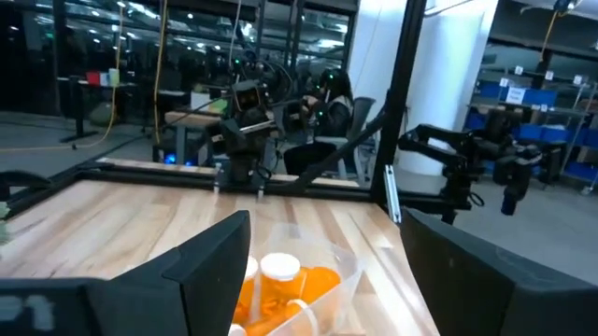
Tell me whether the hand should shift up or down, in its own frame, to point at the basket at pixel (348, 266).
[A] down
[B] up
A
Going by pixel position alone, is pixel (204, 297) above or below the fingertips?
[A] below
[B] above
A
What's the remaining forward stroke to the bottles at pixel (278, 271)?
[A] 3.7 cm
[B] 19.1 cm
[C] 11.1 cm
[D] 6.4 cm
B
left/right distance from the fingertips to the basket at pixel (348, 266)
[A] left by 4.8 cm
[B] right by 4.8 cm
B
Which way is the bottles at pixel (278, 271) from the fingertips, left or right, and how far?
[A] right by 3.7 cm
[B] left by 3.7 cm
B
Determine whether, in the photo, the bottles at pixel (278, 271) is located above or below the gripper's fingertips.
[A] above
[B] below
B
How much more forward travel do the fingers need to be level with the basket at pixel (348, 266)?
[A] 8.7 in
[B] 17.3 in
A
